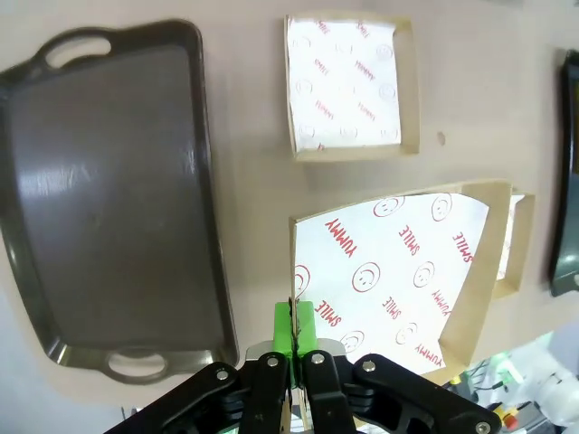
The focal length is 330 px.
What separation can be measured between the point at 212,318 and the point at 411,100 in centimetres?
33.5

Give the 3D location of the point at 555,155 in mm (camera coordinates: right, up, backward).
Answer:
(392, 97, -359)

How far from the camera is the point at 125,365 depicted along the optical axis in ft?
1.227

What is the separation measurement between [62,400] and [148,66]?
0.529 meters

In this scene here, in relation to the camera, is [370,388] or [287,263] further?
[287,263]

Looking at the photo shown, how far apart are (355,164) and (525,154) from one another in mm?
249

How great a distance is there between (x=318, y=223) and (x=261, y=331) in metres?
0.291

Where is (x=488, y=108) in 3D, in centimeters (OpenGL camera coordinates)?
(24.5, 13.8, -33.3)

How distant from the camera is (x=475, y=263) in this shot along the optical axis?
0.155 metres

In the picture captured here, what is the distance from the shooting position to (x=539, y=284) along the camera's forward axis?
0.418m

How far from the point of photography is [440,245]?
0.472 ft

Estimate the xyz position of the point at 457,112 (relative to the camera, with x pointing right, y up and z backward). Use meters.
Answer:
(0.195, 0.126, -0.332)

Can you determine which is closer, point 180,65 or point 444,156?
point 180,65

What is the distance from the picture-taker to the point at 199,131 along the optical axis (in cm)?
31.1

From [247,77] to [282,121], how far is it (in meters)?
0.058

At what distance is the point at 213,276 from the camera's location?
35.5 centimetres

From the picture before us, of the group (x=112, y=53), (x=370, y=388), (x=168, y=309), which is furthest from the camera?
(x=168, y=309)

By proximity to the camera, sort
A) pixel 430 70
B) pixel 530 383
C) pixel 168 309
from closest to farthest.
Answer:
1. pixel 430 70
2. pixel 168 309
3. pixel 530 383

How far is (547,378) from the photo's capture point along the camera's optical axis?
20.60 inches

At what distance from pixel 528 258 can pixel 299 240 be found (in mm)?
451

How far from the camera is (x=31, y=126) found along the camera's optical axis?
0.938ft

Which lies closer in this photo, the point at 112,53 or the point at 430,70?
the point at 112,53

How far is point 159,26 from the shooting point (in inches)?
10.23
